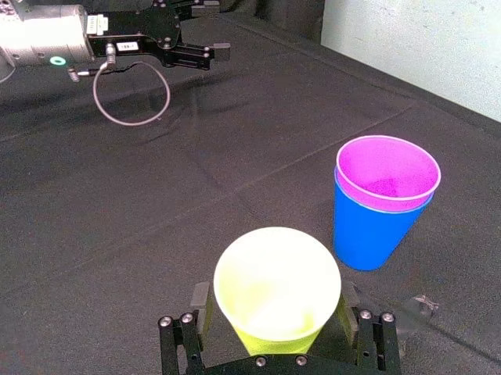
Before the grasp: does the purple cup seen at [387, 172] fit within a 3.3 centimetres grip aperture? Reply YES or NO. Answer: NO
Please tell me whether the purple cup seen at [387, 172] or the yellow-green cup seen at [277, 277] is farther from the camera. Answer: the purple cup
